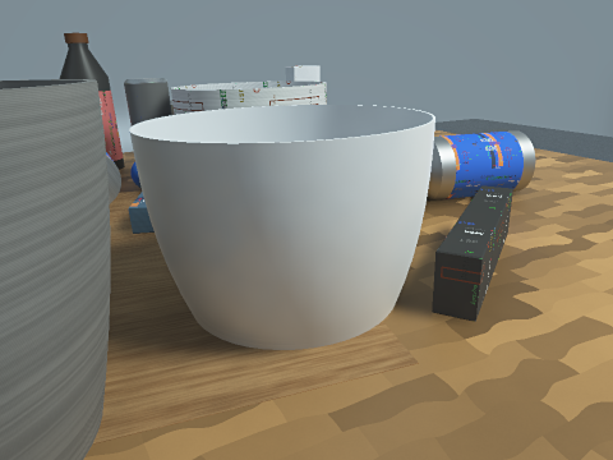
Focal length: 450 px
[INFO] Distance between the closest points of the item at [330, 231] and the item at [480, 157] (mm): 118
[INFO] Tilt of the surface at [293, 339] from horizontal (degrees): 72
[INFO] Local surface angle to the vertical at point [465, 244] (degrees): 90
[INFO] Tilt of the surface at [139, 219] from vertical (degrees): 0
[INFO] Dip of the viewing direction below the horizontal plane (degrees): 20
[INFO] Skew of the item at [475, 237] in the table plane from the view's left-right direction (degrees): 61
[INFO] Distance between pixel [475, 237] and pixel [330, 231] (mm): 119
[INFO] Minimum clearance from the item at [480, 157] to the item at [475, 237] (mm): 68
